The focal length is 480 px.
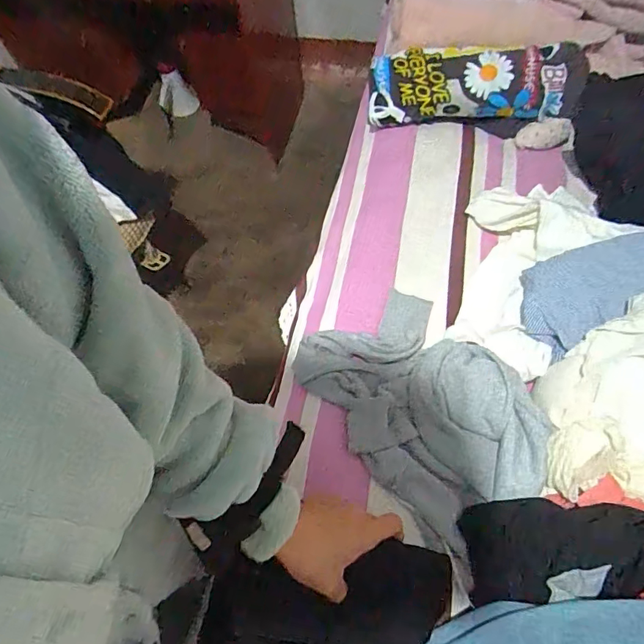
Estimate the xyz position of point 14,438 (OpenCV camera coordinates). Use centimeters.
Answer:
(-12.3, 4.7, 19.3)

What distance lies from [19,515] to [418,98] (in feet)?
2.916

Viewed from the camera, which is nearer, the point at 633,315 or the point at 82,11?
the point at 633,315

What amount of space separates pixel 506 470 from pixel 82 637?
18.44 inches

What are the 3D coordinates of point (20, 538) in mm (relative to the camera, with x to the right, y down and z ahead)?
(-121, 87, 193)

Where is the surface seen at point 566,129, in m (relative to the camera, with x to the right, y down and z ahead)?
(0.434, -0.343, 0.859)

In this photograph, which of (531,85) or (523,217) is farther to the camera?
(531,85)

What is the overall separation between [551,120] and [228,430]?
818mm

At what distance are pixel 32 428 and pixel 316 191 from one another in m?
1.765

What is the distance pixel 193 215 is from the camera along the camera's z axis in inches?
65.69

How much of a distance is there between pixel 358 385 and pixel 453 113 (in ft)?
1.824

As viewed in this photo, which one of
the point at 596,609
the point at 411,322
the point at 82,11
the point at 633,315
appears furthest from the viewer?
the point at 82,11

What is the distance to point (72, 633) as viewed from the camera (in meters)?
0.229

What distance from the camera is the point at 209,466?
35.3 cm

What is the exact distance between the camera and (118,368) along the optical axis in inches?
11.60

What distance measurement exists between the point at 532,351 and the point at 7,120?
24.44 inches

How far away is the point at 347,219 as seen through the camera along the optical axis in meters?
0.919

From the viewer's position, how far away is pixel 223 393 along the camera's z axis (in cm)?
37.3

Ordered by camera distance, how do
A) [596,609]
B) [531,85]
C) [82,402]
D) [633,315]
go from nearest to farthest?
1. [82,402]
2. [596,609]
3. [633,315]
4. [531,85]

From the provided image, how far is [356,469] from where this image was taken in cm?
62.4

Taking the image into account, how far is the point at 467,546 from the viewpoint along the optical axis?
560 millimetres

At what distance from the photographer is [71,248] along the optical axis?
0.262 m

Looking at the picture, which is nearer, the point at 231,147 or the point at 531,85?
the point at 531,85
